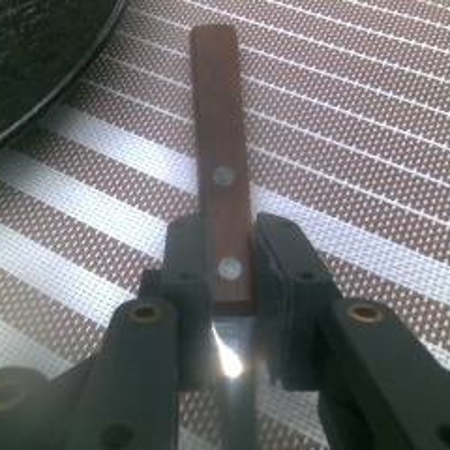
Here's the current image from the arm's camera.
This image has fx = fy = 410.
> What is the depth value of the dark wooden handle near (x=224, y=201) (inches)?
Approximately 3.7 in
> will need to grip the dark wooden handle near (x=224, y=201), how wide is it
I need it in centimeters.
Approximately 1.1 cm
